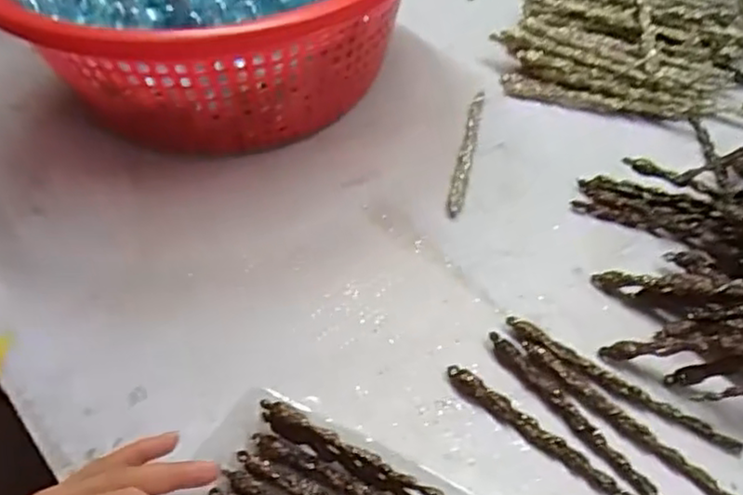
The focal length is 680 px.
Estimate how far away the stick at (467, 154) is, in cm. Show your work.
Endpoints: (480, 91), (451, 219)
Actual size ≈ 10.8 cm
Apparent size = √((480 - 451)² + (219 - 91)²) = 131 px
Distance = focal length × actual size / apparent size = 680 × 10.8 / 131 = 56.1 cm
